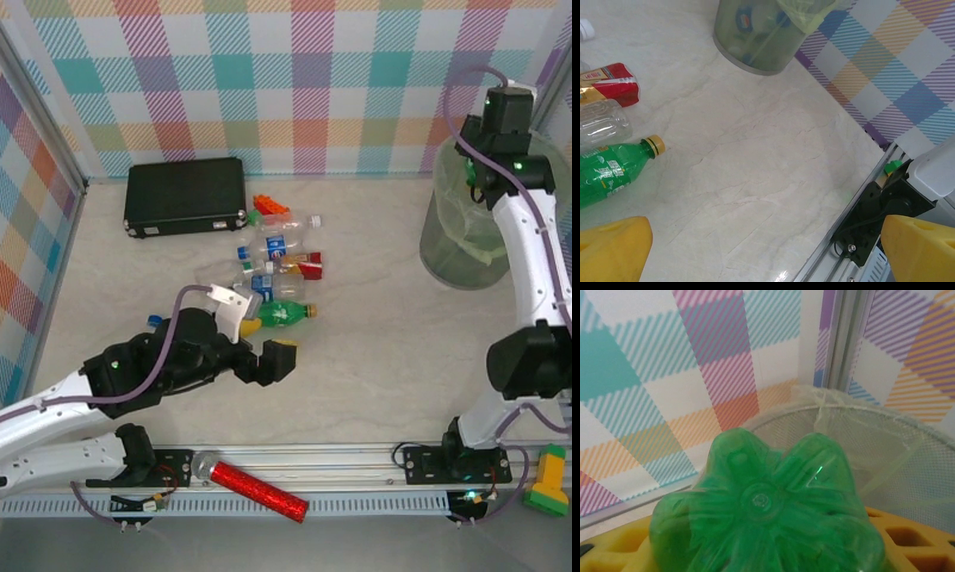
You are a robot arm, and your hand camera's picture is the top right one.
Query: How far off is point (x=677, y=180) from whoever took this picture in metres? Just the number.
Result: 0.351
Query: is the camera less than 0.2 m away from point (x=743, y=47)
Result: no
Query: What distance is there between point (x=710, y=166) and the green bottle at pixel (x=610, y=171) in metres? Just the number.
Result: 0.150
